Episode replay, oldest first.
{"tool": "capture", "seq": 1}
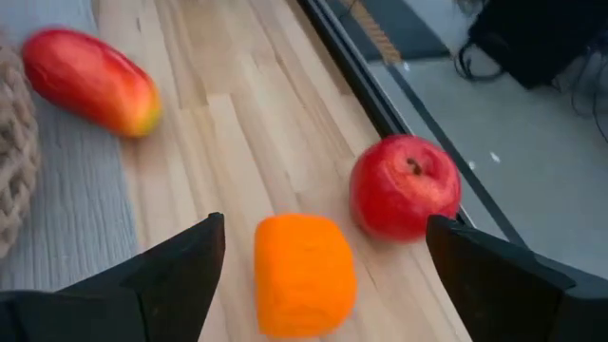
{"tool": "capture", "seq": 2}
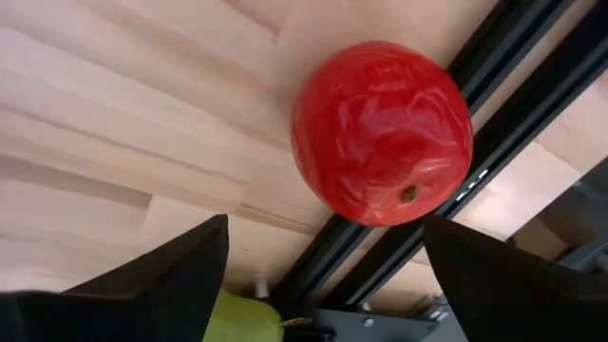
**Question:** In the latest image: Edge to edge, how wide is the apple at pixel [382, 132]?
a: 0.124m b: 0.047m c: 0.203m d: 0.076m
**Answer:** d

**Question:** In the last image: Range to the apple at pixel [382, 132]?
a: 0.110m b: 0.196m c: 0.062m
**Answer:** a

